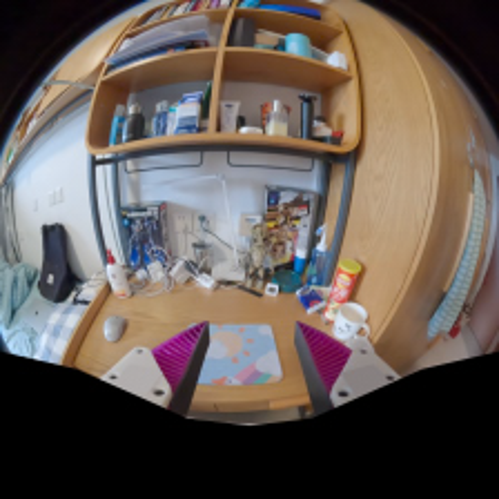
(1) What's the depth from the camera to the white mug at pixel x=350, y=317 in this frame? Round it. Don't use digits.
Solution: Fifty centimetres.
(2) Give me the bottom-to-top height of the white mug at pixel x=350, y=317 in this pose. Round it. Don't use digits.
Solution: Nine centimetres.
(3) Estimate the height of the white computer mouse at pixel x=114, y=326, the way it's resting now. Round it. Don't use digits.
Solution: Three centimetres.
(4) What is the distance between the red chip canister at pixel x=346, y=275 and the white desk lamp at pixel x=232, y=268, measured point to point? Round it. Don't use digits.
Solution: Forty-seven centimetres.
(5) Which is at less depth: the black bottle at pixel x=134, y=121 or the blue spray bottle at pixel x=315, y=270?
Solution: The black bottle.
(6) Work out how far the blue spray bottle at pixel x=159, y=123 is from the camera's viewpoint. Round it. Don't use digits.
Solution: Forty-five centimetres.
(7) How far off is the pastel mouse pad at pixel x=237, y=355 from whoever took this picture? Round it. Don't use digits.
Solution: Forty-seven centimetres.
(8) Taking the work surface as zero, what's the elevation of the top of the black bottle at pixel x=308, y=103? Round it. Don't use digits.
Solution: Sixty-eight centimetres.
